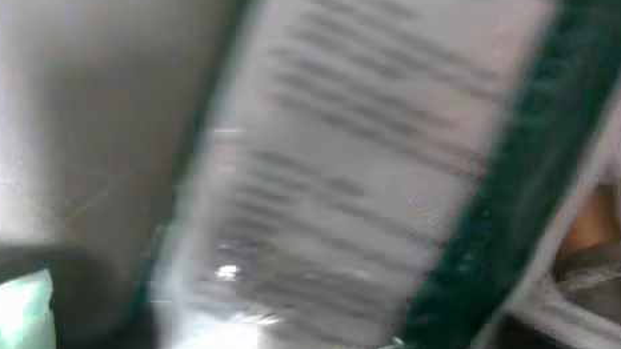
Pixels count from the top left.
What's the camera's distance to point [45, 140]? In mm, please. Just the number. 82
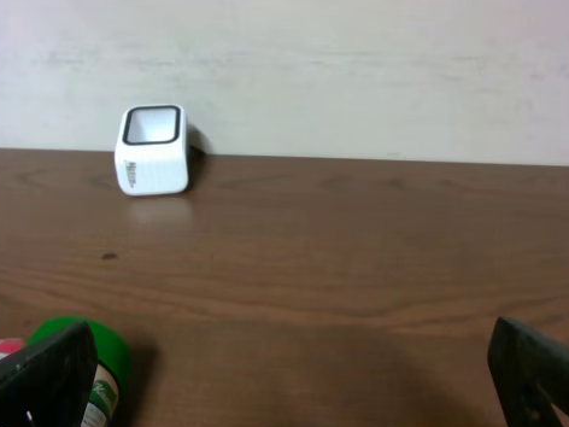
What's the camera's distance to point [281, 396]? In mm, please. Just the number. 264
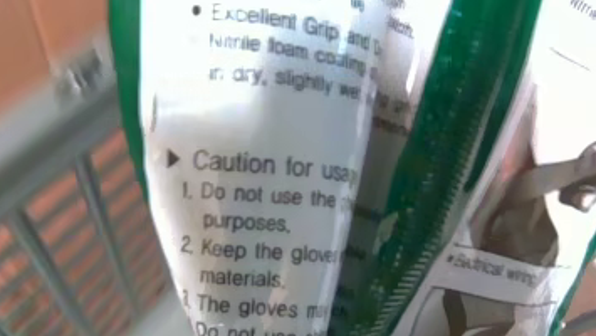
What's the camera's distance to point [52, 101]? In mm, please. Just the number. 204
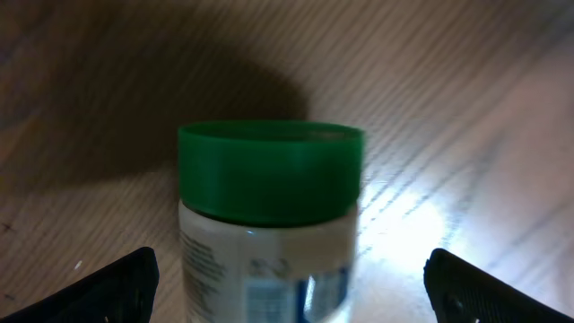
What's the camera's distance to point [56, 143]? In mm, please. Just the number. 131
